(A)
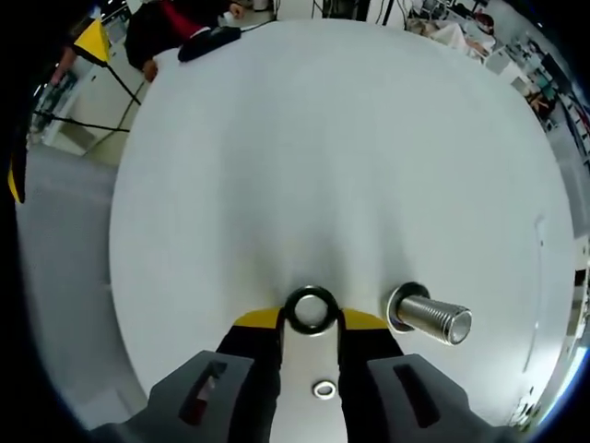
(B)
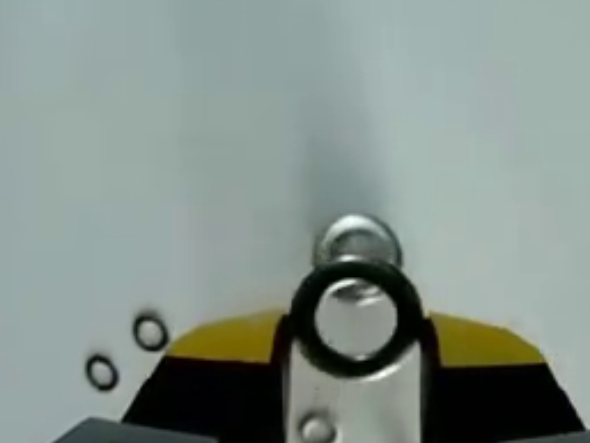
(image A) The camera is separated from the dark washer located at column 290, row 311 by 11.9 cm.
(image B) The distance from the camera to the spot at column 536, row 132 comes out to 20.3 cm.
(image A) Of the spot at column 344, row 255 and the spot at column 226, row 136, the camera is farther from the spot at column 226, row 136.
